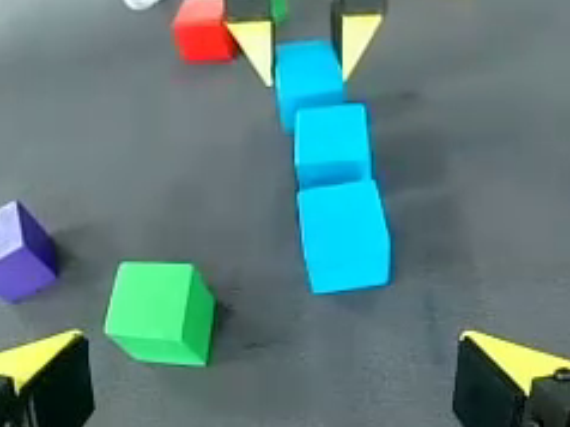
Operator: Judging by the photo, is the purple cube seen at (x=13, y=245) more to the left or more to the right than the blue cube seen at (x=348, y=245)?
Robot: left
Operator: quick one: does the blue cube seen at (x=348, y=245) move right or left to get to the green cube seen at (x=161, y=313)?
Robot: left
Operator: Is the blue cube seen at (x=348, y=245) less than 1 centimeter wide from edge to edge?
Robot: no
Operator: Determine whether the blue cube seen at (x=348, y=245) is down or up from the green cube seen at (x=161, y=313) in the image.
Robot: up
